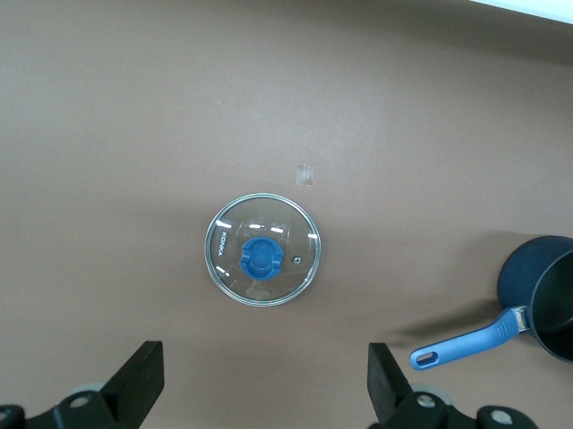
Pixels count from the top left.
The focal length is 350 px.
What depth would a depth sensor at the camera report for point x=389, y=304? The camera is 53.6 centimeters from point x=389, y=304.
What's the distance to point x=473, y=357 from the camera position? 55.2 centimeters from the camera.
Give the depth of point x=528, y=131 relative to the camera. Around 50.2 centimeters.
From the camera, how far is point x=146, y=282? Around 52.5 centimeters.
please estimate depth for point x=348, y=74 Estimated at 48.7 centimeters.
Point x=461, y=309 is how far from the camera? Estimated at 54.0 centimeters.
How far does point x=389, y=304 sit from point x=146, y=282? approx 37.3 centimeters
